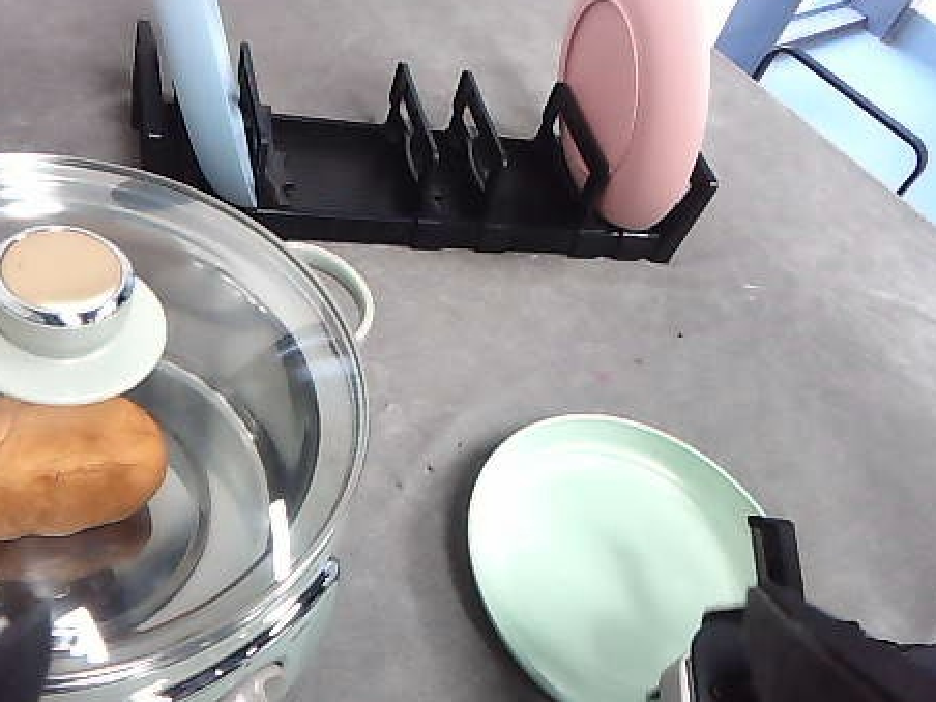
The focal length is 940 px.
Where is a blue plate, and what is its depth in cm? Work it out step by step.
Pixel: (193, 36)
Edge pixels: (161, 57), (227, 42)
Span in pixels = √((227 − 161)² + (57 − 42)²) = 68 px
Physical span ≈ 3.7 cm
Depth = focal length × physical span / span in pixels = 940 × 3.7 / 68 = 51.1 cm
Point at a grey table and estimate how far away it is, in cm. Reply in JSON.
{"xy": [883, 305], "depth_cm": 80.2}
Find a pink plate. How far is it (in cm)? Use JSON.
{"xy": [638, 77], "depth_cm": 61.6}
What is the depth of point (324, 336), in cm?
41.9
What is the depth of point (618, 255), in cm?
73.7
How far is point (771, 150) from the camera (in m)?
0.918
